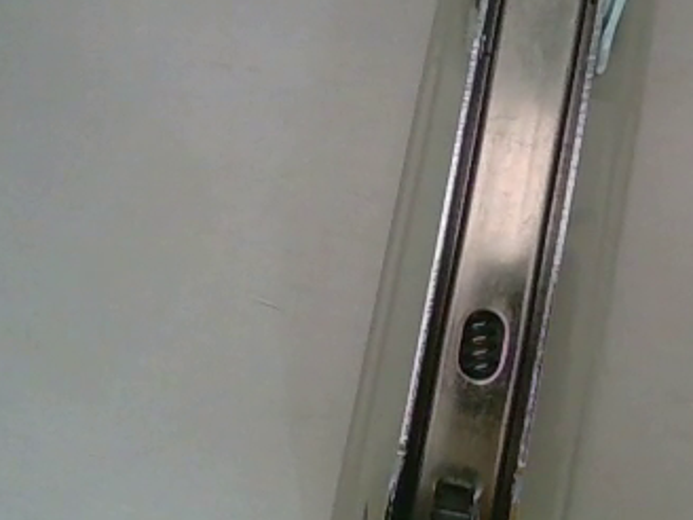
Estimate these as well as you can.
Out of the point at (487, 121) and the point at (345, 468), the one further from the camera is the point at (345, 468).
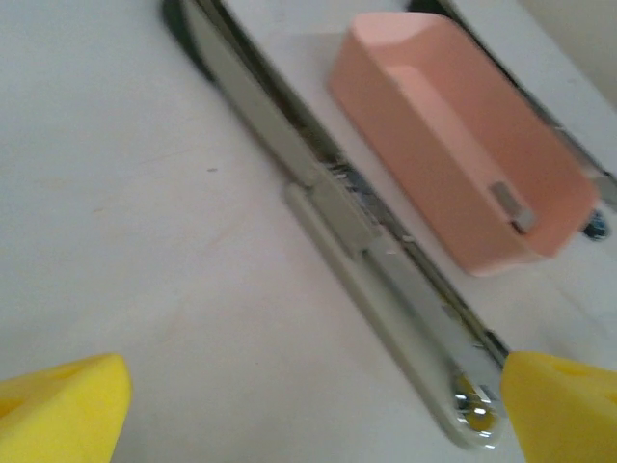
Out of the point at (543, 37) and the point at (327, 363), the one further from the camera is the point at (543, 37).
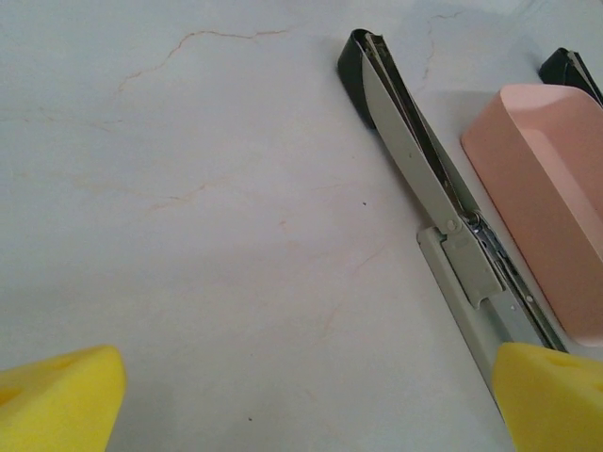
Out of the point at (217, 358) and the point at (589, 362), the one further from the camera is the point at (217, 358).
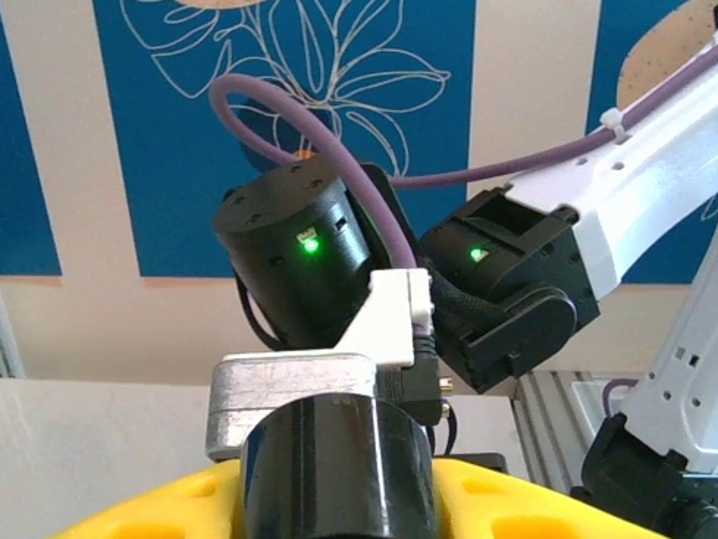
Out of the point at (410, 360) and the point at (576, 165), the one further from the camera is the point at (576, 165).
